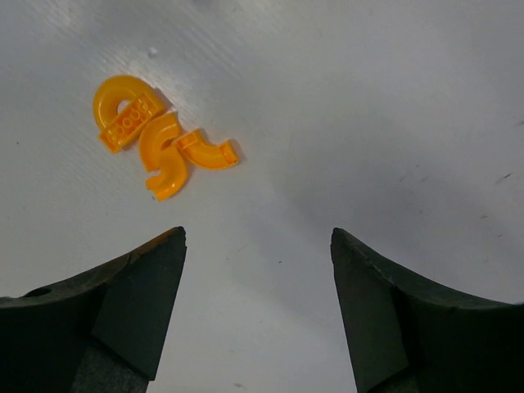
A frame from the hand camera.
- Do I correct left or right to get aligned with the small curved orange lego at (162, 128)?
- Left, judging by the image.
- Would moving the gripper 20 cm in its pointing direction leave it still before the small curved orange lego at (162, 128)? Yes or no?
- No.
